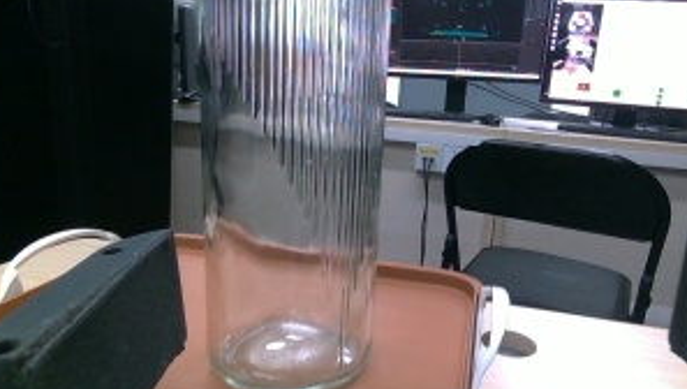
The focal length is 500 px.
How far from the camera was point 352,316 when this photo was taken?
0.720 ft

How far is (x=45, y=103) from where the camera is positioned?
5.106 feet

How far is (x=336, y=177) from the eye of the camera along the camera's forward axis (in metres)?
0.198

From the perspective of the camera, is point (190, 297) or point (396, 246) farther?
point (396, 246)

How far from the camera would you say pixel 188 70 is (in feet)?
6.431

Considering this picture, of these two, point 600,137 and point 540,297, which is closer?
point 540,297

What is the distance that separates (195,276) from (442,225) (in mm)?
1293

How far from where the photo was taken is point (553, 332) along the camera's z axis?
18.19 inches

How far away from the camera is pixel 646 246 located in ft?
4.467

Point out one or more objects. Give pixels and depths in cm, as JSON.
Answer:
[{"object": "black chair", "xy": [556, 191], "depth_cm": 92.9}, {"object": "orange lid", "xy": [412, 364], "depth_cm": 24.1}, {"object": "jar", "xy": [290, 170], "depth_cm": 19.4}]

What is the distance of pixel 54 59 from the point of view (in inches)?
58.13

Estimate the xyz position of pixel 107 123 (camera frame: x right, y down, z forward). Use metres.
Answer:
(-0.686, -0.205, 1.531)

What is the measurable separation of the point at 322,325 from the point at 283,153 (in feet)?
0.244

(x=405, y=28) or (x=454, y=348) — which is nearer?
(x=454, y=348)

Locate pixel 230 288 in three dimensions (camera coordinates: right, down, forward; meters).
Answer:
(-0.046, 0.039, 0.210)

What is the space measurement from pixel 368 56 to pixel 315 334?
0.378 ft

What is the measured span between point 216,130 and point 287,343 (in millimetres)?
91

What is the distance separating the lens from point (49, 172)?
1.616 metres
